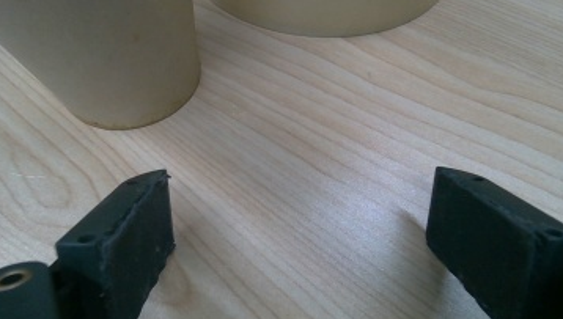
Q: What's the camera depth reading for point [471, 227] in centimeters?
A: 7.3 cm
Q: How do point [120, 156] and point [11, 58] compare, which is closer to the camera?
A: point [120, 156]
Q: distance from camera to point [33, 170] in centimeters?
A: 11.1 cm
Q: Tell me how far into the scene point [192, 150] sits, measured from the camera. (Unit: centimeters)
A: 11.7 cm
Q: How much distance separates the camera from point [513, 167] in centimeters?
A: 11.8 cm
